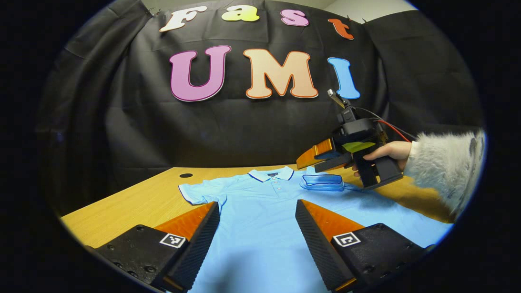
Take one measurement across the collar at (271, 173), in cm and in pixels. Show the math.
Real size ≈ 14.5 cm
Edge pixels: (250, 175), (293, 172)
Apparent size = √((293 - 250)² + (175 - 172)²) = 43 px
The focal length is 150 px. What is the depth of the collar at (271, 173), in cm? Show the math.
Distance from the camera = focal length × real size / apparent size = 150 × 14.5 / 43 = 50.6 cm
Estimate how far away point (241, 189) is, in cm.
37.0
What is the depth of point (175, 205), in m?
0.278
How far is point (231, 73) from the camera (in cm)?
62.0
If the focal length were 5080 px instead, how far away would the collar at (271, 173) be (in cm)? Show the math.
Distance from the camera = focal length × real size / apparent size = 5080 × 14.5 / 43 = 1713.0 cm
